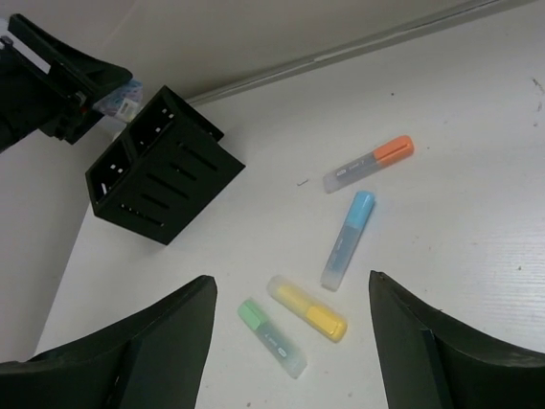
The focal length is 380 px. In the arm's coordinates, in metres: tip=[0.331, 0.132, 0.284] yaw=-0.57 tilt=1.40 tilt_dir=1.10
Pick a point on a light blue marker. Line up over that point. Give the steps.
Light blue marker: at (362, 205)
Going straight down, the gripper lands at: (446, 369)
Gap right in the picture ≈ -0.056 m
Gap up in the picture ≈ 0.182 m
Picture right, in the arm's axes = (cos(yaw), sin(yaw)) = (cos(-0.57), sin(-0.57)) = (0.842, -0.540)
Picture up, in the arm's axes = (-sin(yaw), cos(yaw)) = (0.540, 0.842)
Move = gap right × picture right + gap up × picture up = -0.056 × (0.842, -0.540) + 0.182 × (0.540, 0.842) = (0.051, 0.183) m
Goal = tip + move = (0.331, 0.132) + (0.051, 0.183) = (0.382, 0.315) m
Length of the move = √(0.051² + 0.183²) = 0.190 m
Already lined up (within 0.02 m)? 0.190 ≥ 0.02, so no
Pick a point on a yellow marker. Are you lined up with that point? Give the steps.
Yellow marker: at (283, 291)
Going straight down, the gripper lands at: (446, 369)
Gap right in the picture ≈ -0.171 m
Gap up in the picture ≈ 0.103 m
Picture right, in the arm's axes = (cos(yaw), sin(yaw)) = (cos(-0.57), sin(-0.57)) = (0.842, -0.540)
Picture up, in the arm's axes = (-sin(yaw), cos(yaw)) = (0.540, 0.842)
Move = gap right × picture right + gap up × picture up = -0.171 × (0.842, -0.540) + 0.103 × (0.540, 0.842) = (-0.088, 0.179) m
Goal = tip + move = (0.331, 0.132) + (-0.088, 0.179) = (0.243, 0.311) m
Length of the move = √((-0.088)² + 0.179²) = 0.199 m
Lined up (within 0.02 m)? 0.199 ≥ 0.02, so no
